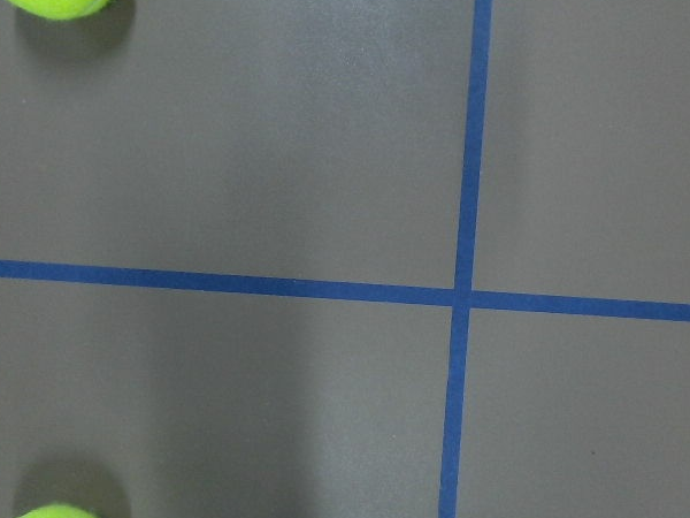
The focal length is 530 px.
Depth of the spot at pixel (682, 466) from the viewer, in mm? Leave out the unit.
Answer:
307
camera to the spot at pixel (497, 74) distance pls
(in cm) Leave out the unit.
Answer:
30.1
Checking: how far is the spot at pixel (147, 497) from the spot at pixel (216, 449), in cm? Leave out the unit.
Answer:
4.9
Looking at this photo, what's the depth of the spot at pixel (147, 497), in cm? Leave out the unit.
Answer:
31.0
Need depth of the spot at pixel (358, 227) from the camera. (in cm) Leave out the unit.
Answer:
30.4
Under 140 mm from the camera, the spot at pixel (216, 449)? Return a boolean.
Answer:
False
